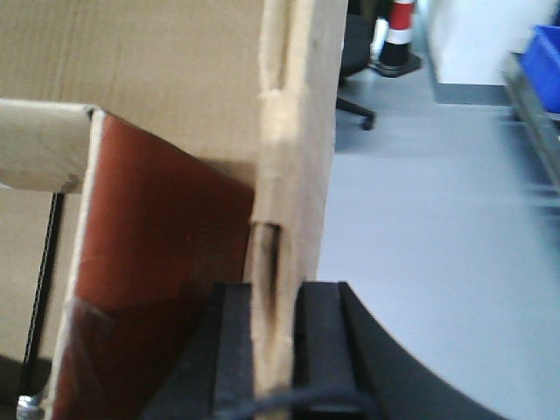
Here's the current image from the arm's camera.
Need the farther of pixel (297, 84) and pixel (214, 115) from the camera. pixel (214, 115)
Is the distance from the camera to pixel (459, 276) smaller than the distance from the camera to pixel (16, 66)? No
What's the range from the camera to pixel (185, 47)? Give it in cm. 29.5
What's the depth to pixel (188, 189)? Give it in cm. 17.5
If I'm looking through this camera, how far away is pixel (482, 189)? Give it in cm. 137.4
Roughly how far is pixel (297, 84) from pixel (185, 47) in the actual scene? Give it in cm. 22.4
